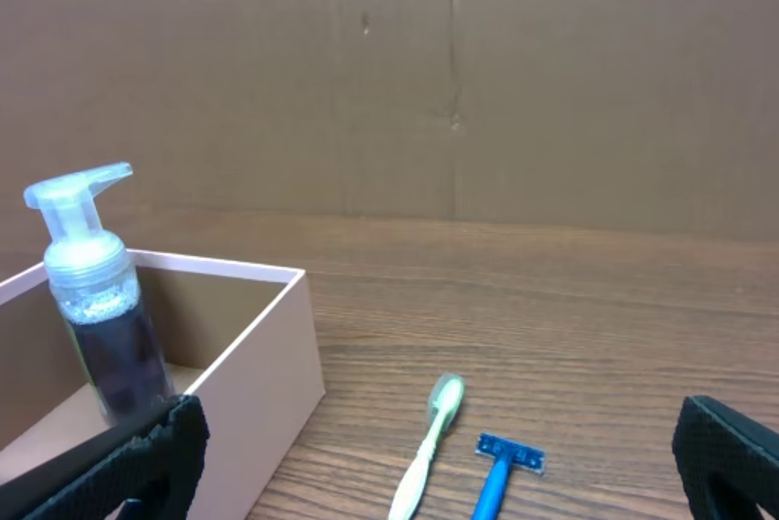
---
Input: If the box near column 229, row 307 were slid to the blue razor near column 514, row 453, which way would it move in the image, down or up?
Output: down
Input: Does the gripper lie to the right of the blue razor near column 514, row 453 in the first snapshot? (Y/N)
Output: N.
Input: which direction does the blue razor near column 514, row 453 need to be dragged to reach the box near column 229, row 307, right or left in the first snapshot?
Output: left
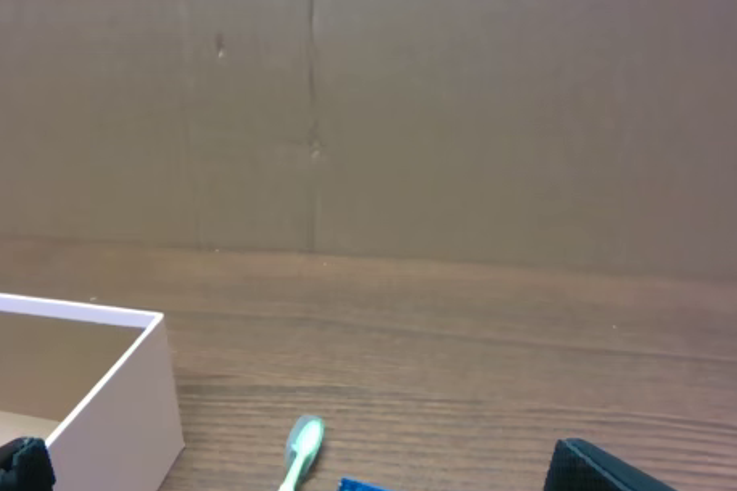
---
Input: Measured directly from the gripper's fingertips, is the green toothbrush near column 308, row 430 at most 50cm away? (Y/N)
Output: Y.
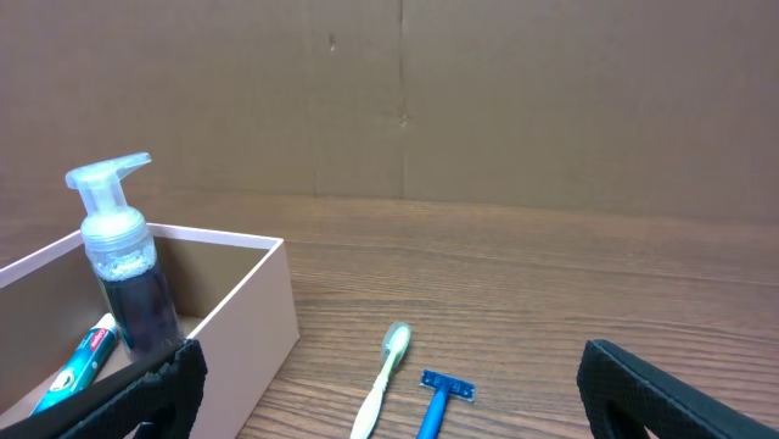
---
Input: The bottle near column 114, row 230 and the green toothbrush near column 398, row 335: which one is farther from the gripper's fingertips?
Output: bottle
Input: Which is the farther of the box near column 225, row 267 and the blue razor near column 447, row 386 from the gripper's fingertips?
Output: box
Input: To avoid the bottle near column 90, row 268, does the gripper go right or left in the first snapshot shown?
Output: right
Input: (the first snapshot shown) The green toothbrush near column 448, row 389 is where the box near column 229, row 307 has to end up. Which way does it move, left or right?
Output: right
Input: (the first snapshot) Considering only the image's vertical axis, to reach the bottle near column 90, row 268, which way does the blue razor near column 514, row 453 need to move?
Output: up
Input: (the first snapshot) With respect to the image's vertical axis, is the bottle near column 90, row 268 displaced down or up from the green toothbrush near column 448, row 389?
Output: up
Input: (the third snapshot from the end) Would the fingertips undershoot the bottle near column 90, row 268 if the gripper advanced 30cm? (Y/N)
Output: N.
